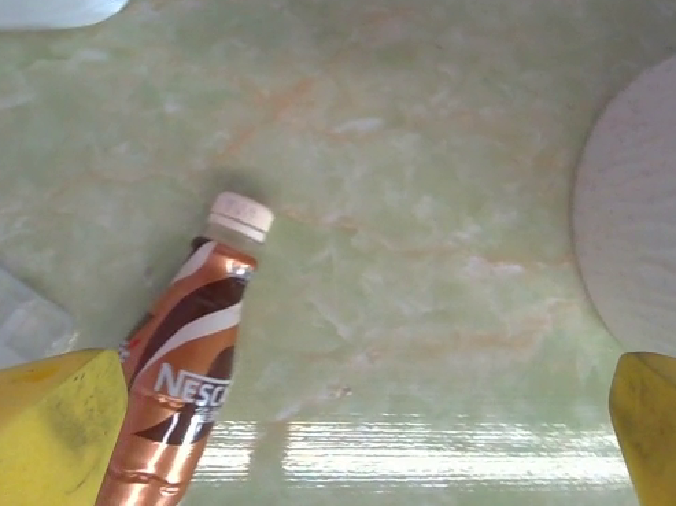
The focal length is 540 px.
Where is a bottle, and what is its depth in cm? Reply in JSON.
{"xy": [184, 375], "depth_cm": 24.9}
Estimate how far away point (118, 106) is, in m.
0.308
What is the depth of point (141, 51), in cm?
31.1
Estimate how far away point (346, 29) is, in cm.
32.4
